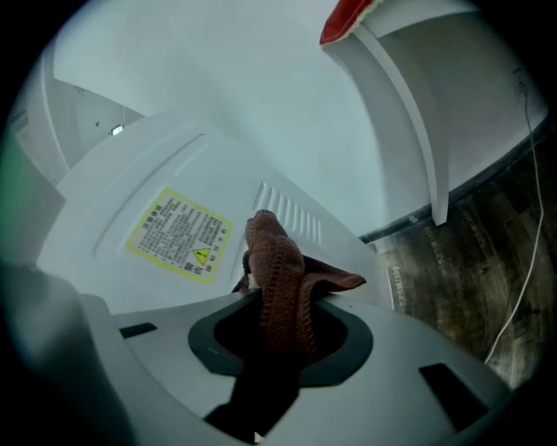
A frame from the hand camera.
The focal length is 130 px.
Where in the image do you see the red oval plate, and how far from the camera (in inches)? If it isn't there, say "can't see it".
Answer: can't see it
What is the distance between the brown cloth near (273, 252) and the spot at (267, 278), measured point to point? If it isn't there, say "can't see it".
Answer: 0.8 inches
